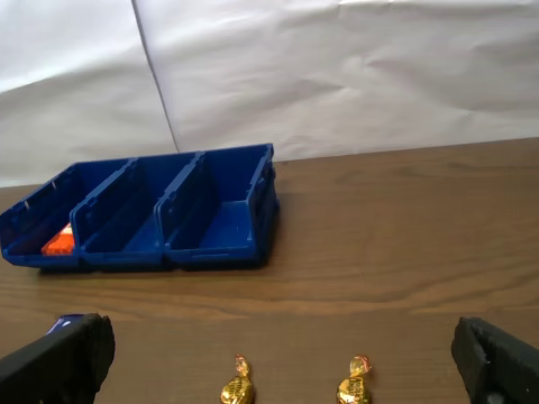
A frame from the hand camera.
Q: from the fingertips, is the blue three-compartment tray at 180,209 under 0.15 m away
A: no
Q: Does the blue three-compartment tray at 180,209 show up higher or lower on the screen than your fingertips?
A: higher
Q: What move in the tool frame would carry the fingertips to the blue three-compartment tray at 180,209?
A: left by 0.122 m, down by 0.121 m, forward by 0.277 m
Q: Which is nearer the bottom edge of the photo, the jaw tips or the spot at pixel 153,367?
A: the spot at pixel 153,367
